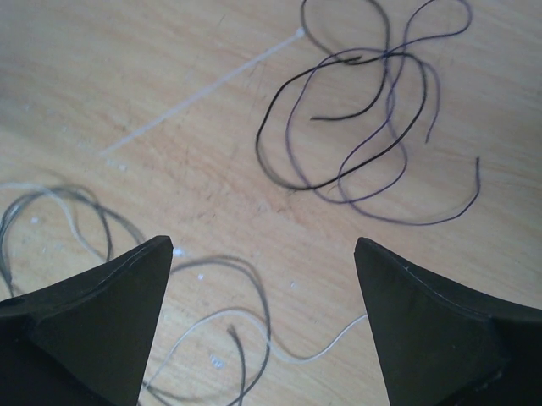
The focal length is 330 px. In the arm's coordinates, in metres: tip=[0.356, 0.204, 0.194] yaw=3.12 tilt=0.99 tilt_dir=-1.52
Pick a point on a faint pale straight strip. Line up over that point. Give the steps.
Faint pale straight strip: at (213, 86)
Where the gripper would land: (289, 243)
Offset right in the picture ~ -0.077 m
Offset up in the picture ~ 0.162 m
Picture right, in the arm's axes = (cos(yaw), sin(yaw)) = (cos(3.12), sin(3.12)) = (-1.000, 0.022)
Picture up, in the arm's axes = (-sin(yaw), cos(yaw)) = (-0.022, -1.000)
Move = offset right * picture right + offset up * picture up = -0.077 * (-1.000, 0.022) + 0.162 * (-0.022, -1.000) = (0.073, -0.164) m
Target = tip + move = (0.356, 0.204) + (0.073, -0.164) = (0.429, 0.040) m
Length of the move = sqrt(0.073**2 + (-0.164)**2) = 0.180 m
Already lined up (within 0.02 m)? 0.180 >= 0.02, so no
